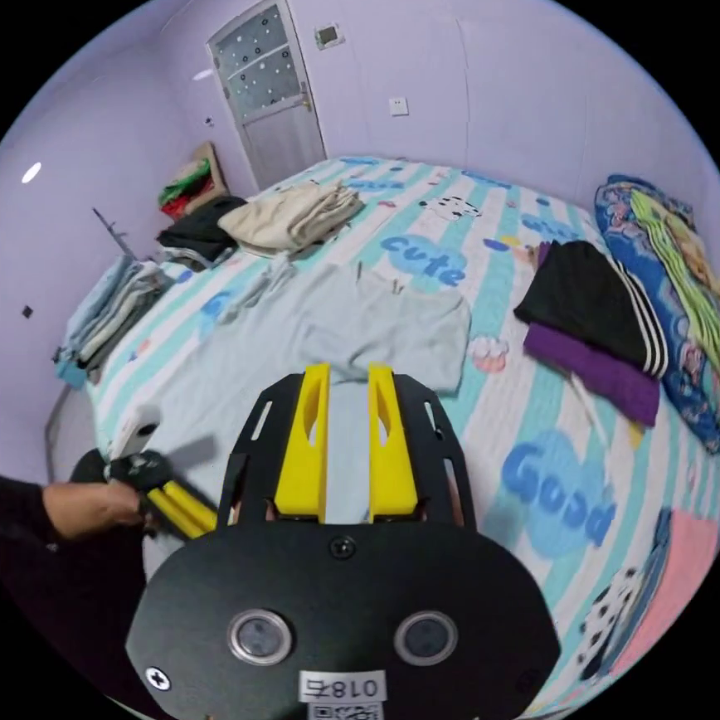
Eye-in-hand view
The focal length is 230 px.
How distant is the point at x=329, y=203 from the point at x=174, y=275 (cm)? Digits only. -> 58.0
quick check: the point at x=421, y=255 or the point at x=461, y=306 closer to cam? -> point at x=461, y=306
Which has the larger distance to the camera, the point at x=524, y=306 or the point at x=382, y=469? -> point at x=524, y=306
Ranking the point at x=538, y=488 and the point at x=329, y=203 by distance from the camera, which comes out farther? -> point at x=329, y=203
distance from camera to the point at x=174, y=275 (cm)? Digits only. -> 62.8
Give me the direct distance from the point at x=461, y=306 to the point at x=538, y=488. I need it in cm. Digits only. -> 33.0
